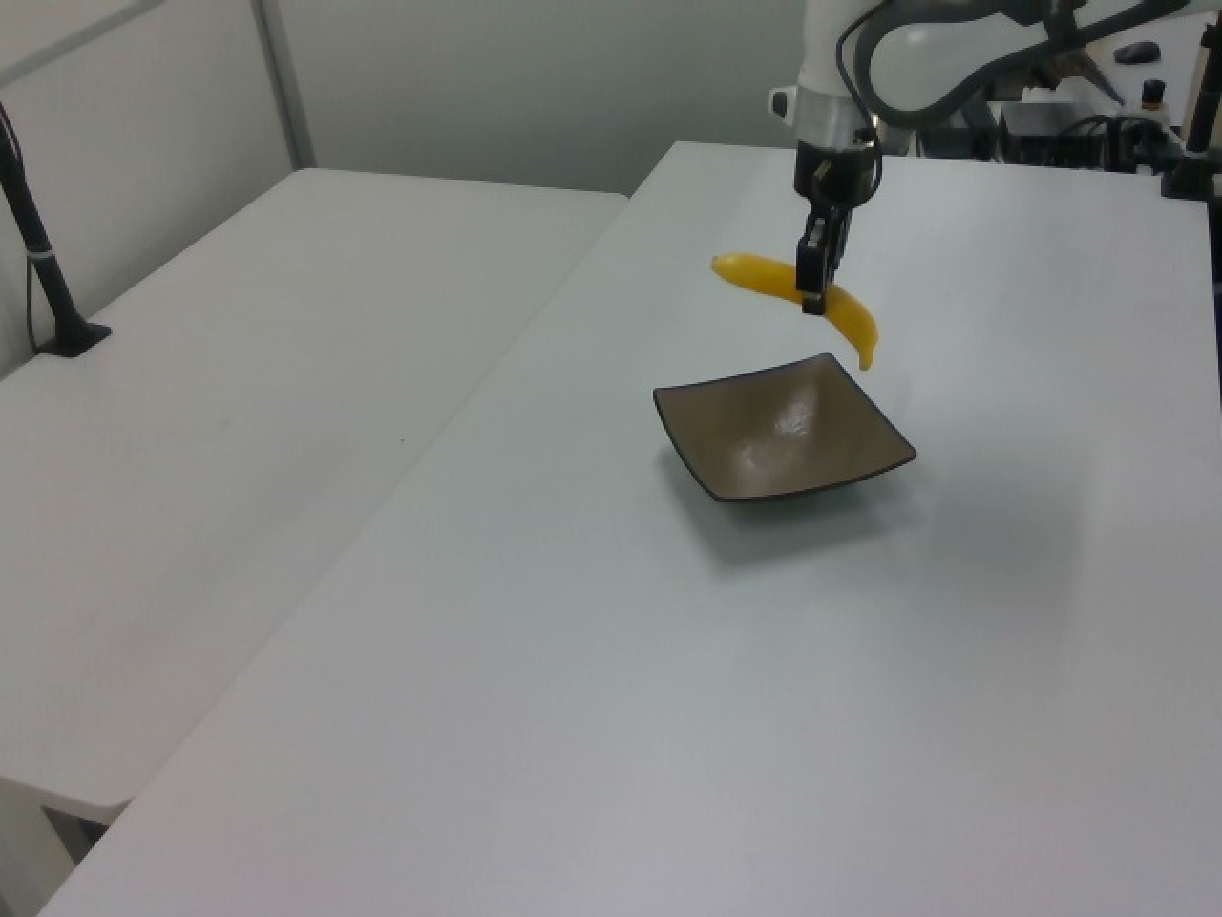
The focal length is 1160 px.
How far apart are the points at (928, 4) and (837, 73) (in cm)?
13.8
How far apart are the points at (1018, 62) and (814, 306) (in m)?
0.341
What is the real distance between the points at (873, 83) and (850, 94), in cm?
10.5
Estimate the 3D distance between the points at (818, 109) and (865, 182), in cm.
8.9
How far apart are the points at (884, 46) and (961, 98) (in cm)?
7.4
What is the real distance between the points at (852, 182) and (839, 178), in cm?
1.4
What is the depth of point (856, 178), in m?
1.097
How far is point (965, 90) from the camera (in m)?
0.923
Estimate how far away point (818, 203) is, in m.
1.114
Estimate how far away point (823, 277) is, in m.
1.137
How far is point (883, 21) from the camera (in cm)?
93.4
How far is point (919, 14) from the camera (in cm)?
91.3
